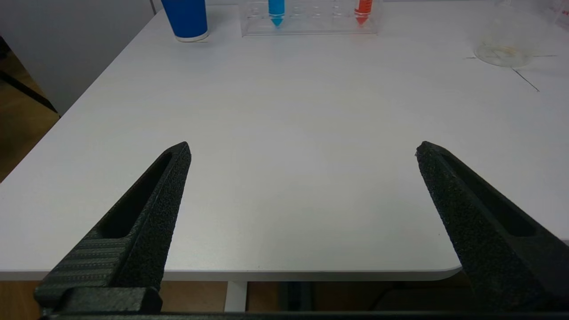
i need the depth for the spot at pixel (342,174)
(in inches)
11.9in, roughly.
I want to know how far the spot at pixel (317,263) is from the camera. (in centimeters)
23.8cm or so.
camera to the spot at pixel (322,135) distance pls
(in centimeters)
The camera is 34.4cm from the spot at pixel (322,135).
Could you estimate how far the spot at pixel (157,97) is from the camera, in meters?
The depth is 0.410m.
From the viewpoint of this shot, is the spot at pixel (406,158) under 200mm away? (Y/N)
N.
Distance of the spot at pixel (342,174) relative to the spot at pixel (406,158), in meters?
Roughly 0.077m.
